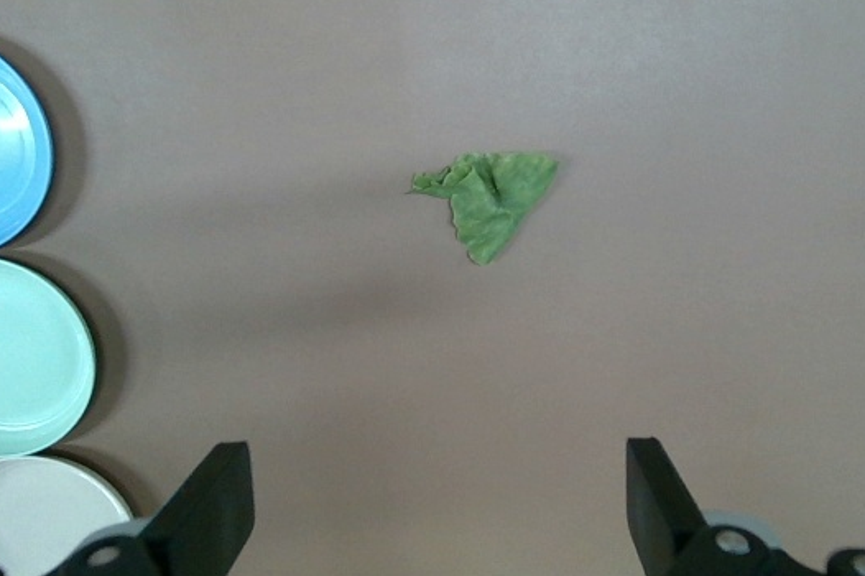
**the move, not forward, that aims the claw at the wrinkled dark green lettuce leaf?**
Right 0.9 inches / up 1.4 inches.

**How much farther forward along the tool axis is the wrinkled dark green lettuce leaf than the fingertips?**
16.2 inches.

